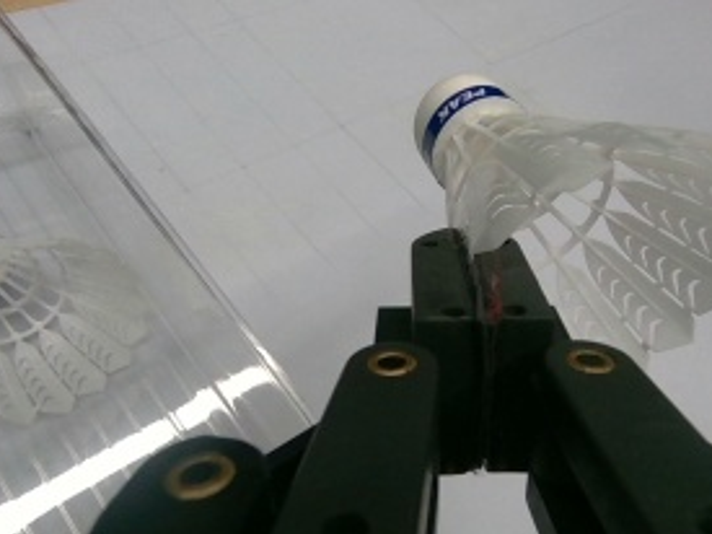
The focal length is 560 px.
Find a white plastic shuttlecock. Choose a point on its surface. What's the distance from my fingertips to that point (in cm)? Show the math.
Where the fingertips would meet: at (455, 287), depth ≈ 10.8 cm
White plastic shuttlecock: at (40, 309), depth ≈ 20.5 cm
Forward = object depth - fingertip depth = 20.5 - 10.8 = 9.7 cm
Right of the fingertips ≈ -14.8 cm
Down from the fingertips ≈ 0.4 cm
Total distance = sqrt(forward^2 + right^2 + down^2) = sqrt(9.7^2 + (-14.8)^2 + 0.4^2) = 17.7 cm
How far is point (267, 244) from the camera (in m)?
0.26
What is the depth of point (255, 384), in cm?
21.9
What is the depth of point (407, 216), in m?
0.28
